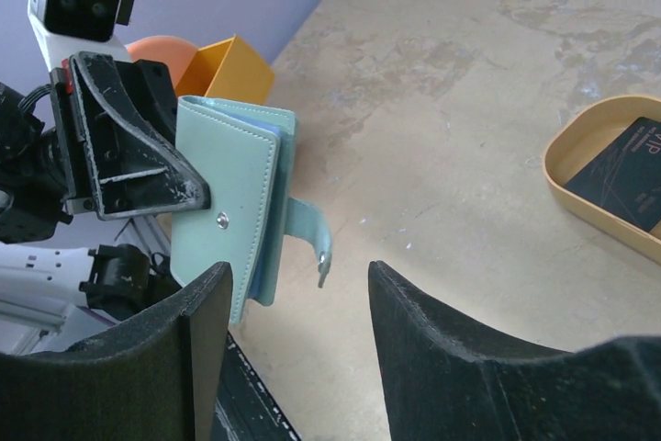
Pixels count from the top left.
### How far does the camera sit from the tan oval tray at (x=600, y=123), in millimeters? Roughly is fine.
348 mm

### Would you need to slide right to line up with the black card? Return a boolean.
true

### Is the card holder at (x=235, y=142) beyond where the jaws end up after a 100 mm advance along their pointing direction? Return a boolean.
false

